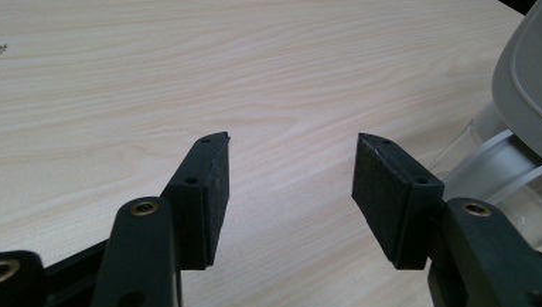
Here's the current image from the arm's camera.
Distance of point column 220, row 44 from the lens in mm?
around 296 mm
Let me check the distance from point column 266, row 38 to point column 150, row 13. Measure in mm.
around 118 mm
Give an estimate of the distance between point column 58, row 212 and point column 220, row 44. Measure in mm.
around 199 mm
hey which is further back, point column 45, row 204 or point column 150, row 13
point column 150, row 13
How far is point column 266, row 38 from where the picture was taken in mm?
around 316 mm
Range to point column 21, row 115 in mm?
around 205 mm
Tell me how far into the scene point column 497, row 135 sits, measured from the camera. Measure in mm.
around 148 mm
